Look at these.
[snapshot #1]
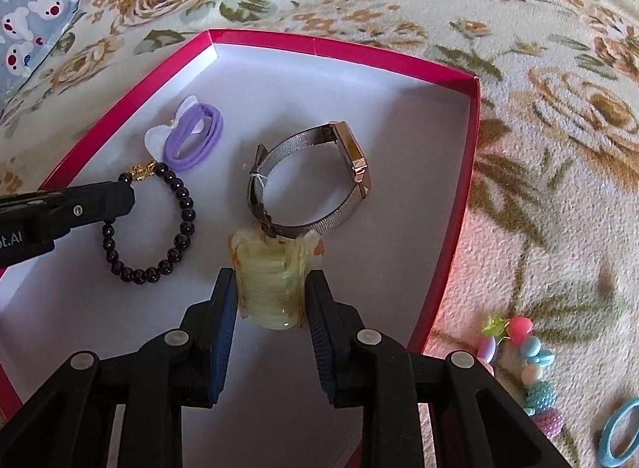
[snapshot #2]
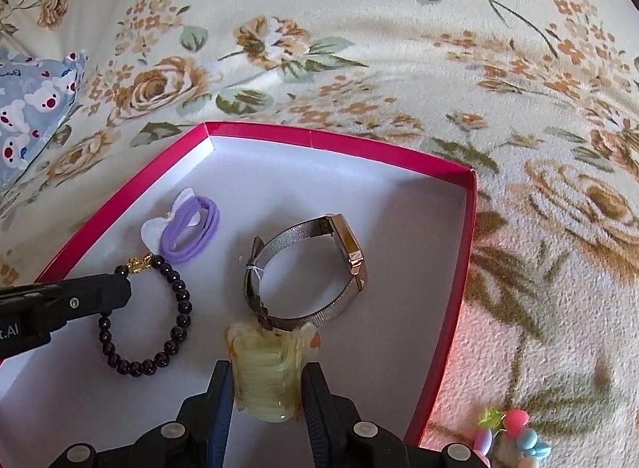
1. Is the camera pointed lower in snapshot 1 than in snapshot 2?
yes
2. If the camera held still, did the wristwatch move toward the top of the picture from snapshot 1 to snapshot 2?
no
